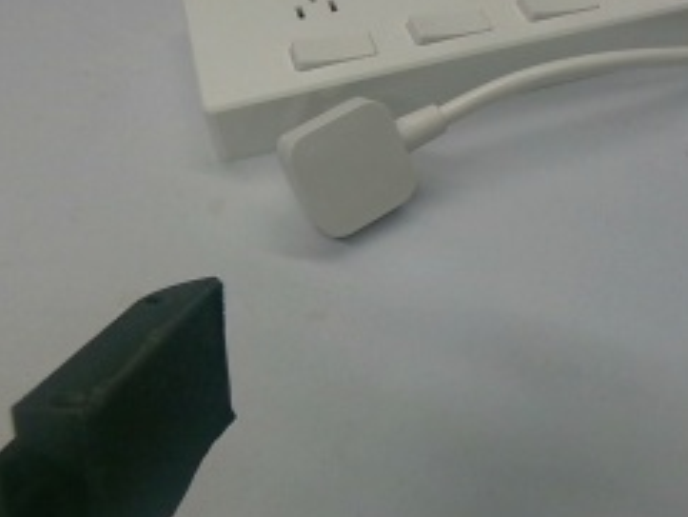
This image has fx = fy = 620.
Question: Should the white power strip near <426, 21> go down or up in the frame in order to reach the plug near <346, 152>?
Answer: down

Question: if the fingers only open to 7 centimetres, is the plug near <346, 152> too wide for them?
Answer: nope

